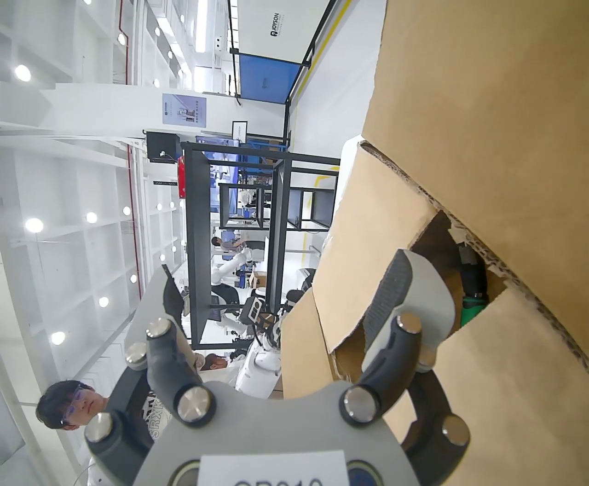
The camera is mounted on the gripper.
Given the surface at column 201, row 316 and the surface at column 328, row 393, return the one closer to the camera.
The surface at column 328, row 393 is closer to the camera.
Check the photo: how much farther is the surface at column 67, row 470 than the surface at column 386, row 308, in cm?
The surface at column 67, row 470 is farther by 282cm.
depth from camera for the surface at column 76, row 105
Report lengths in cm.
Estimated at 308cm.
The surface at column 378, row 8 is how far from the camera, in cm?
The surface at column 378, row 8 sits about 144cm away.
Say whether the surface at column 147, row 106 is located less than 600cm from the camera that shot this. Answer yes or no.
yes
